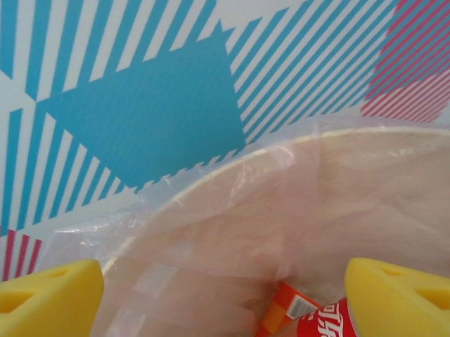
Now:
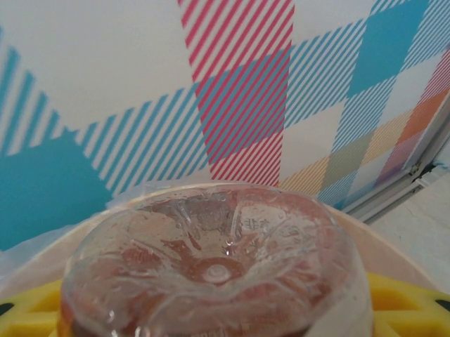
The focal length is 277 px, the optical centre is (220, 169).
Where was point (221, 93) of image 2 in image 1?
out of view
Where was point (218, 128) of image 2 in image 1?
[403, 46]
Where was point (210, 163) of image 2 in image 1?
[366, 99]
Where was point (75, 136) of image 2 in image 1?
[227, 38]
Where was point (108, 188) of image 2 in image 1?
[242, 119]
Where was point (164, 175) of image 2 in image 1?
[308, 110]
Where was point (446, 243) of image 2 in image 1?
out of view
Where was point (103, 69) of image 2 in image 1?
out of view
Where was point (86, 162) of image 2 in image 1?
[229, 81]
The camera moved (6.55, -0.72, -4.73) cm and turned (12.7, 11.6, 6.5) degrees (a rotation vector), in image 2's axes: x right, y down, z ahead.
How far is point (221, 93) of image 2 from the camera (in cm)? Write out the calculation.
Same point in image 1: out of view, so can't triangulate
Depth ≈ 21.2 cm
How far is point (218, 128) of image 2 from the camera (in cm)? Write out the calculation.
Same point in image 1: (403, 46)
Lens distortion: small
Corrected for the turn = (403, 46) rotated by (-12.7, -11.6, -6.5) degrees = (313, 108)
Disparity in x = 313 - 218 = 95 px
Pixels from centre = 313 - 220 = 93 px
Depth = (focal length * move right - pixels from centre * move ahead) / disparity = (277 * 6.55 - 93 * (-4.73)) / 95 = (1814.35 - (-439.89)) / 95 = 2254.24 / 95 = 23.7 cm
